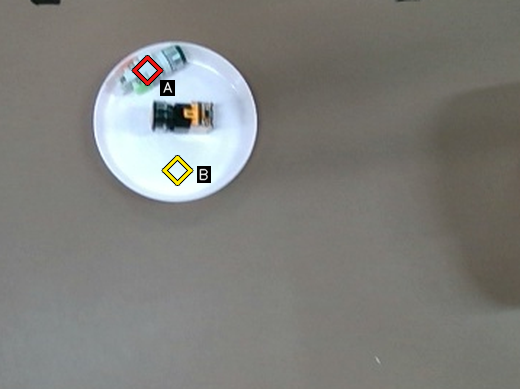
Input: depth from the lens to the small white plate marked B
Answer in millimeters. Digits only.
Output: 642
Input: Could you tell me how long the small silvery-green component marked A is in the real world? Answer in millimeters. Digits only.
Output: 83
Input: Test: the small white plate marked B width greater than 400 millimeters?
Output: Nope
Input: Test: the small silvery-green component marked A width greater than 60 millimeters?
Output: Nope
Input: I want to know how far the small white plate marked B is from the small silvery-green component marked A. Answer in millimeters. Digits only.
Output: 117
